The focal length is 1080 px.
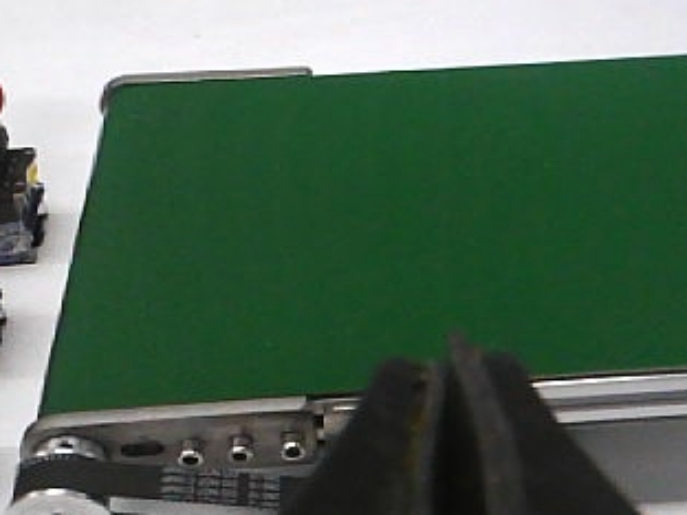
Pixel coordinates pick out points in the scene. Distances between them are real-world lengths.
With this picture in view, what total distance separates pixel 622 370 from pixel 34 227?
251 millimetres

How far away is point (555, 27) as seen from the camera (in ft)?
1.78

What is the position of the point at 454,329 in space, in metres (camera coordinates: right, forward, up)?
(0.034, 0.327, -0.022)

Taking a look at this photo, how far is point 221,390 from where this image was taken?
0.32m

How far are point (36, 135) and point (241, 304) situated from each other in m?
0.21

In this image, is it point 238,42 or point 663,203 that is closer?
point 663,203

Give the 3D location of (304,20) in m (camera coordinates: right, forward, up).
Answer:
(-0.020, 0.556, 0.122)

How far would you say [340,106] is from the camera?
1.317 feet

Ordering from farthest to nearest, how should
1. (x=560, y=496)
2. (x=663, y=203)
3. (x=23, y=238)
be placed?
(x=23, y=238) > (x=663, y=203) > (x=560, y=496)

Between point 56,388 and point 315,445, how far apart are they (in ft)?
0.25

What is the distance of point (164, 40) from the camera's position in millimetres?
549

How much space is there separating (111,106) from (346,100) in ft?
0.29

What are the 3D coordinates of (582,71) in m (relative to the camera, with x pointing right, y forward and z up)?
(0.092, 0.407, 0.072)

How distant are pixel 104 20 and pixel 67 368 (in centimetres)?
28.5

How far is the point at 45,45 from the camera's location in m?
0.55

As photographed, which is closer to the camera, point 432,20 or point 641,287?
point 641,287

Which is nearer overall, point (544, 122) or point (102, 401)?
point (102, 401)

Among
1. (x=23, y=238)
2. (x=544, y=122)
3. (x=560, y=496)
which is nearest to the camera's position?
(x=560, y=496)

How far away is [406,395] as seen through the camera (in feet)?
0.34

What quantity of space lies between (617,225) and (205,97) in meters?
0.16

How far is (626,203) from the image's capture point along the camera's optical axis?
1.175 ft

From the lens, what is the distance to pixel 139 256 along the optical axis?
35.7 cm

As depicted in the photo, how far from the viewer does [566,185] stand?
0.37 meters
